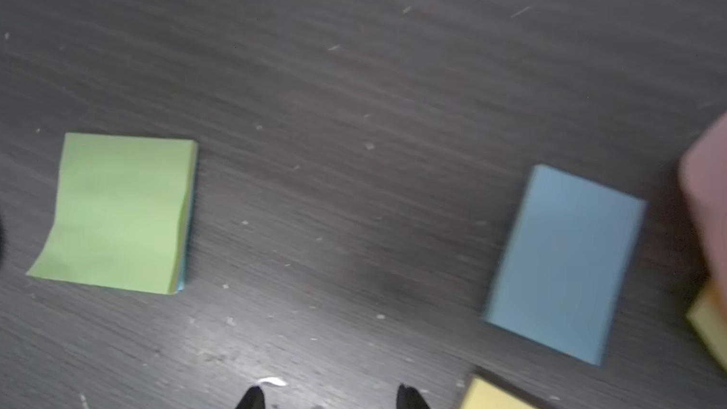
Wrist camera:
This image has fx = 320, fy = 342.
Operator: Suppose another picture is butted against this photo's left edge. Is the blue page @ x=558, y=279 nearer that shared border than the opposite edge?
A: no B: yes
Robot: A
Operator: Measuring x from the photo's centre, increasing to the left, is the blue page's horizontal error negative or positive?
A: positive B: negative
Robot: B
